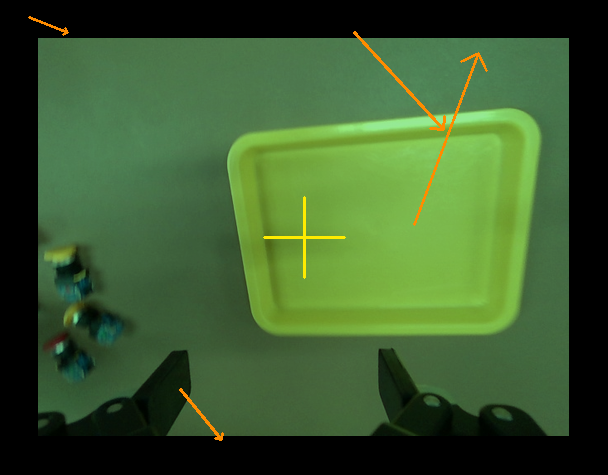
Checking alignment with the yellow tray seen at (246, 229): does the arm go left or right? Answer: To reach the yellow tray seen at (246, 229), the hand has to go left.
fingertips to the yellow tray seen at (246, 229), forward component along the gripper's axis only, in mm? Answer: The forward distance from the fingertips along the gripper's axis to the yellow tray seen at (246, 229) is 241 millimeters.
